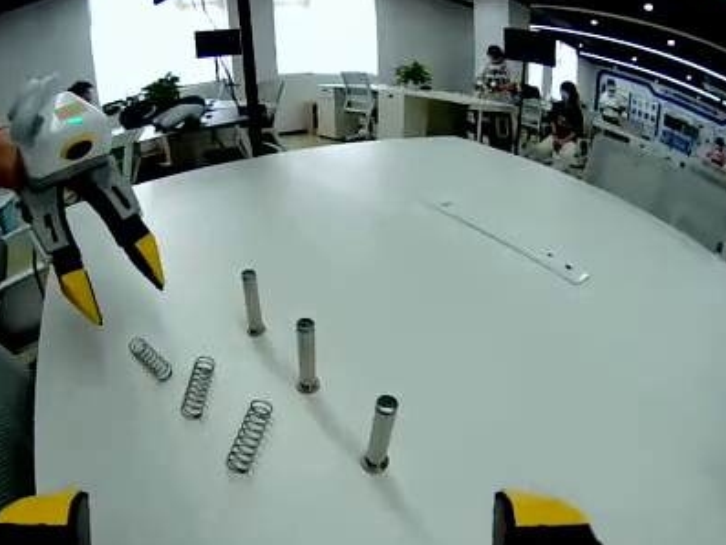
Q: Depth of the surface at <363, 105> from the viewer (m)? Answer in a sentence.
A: The depth at the surface at <363, 105> is 4.31 m.
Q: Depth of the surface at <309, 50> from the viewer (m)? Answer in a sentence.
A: The depth at the surface at <309, 50> is 4.51 m.
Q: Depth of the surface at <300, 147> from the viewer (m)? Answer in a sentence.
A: The depth at the surface at <300, 147> is 4.33 m.
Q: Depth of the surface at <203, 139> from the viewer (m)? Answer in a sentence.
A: The depth at the surface at <203, 139> is 2.53 m.
